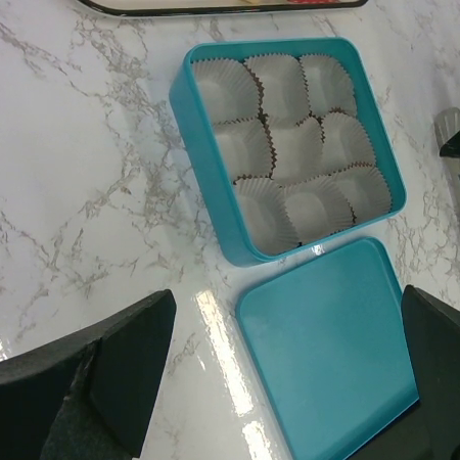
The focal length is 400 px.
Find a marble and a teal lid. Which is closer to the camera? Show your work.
Marble: at (83, 219), depth: about 31.1 cm
Teal lid: at (321, 326), depth: about 40.1 cm
Comparison: 31.1 < 40.1
Closer: marble
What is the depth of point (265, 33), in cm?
41.9
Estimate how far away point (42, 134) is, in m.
0.305
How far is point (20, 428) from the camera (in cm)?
6.5
